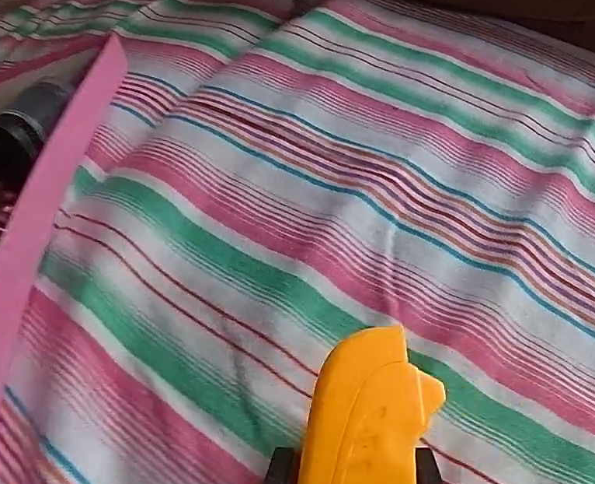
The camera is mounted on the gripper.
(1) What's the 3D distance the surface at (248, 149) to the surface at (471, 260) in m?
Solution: approximately 0.114 m
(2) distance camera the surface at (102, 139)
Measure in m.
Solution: approximately 0.254 m
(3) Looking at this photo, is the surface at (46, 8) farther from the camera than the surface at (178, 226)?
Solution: yep
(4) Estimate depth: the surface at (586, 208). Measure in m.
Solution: approximately 0.190 m
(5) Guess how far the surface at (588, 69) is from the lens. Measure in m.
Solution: approximately 0.266 m
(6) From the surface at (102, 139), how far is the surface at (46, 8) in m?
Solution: approximately 0.365 m
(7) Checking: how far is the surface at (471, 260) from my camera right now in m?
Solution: approximately 0.176 m
